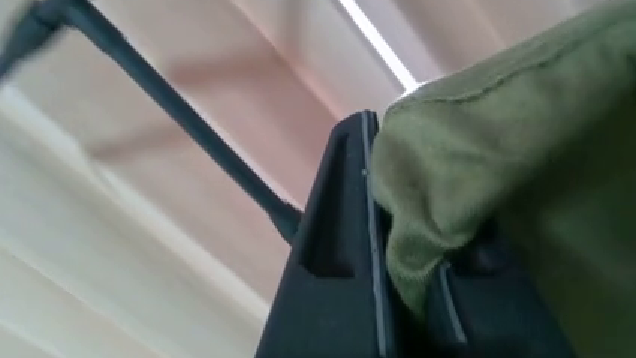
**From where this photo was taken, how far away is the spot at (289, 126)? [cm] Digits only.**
63.5

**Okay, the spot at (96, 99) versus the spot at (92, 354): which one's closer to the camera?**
spot at (96, 99)

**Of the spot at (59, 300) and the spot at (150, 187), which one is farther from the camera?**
spot at (59, 300)

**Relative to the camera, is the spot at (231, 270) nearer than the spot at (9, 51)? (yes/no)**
No

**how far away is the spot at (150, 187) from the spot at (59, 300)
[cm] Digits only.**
30.7

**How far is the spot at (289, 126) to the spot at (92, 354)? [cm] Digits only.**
59.0

